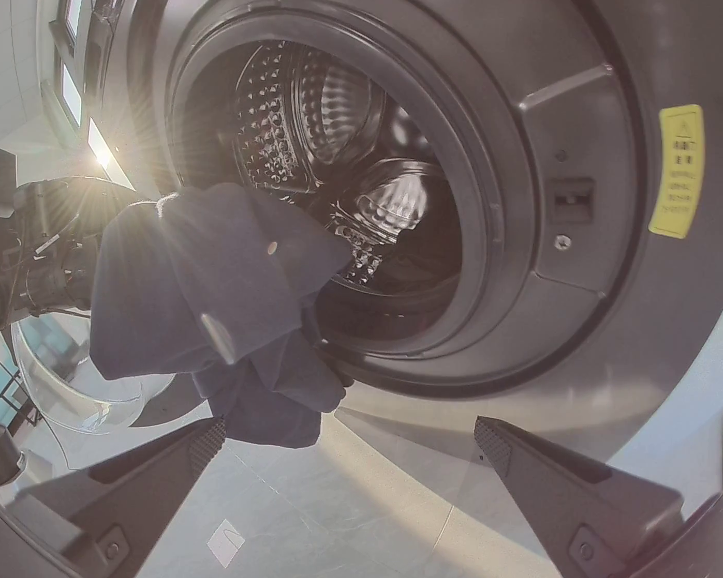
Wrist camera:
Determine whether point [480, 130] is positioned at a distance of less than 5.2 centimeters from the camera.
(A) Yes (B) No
(B)

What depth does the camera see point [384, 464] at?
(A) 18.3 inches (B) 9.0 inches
(A)

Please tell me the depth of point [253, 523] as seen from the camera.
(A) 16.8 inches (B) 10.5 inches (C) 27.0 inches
(A)

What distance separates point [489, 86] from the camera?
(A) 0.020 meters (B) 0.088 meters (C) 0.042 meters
(B)

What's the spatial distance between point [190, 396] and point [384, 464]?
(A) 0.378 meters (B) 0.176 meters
(A)

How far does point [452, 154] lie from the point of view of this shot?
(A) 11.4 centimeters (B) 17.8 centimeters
(A)

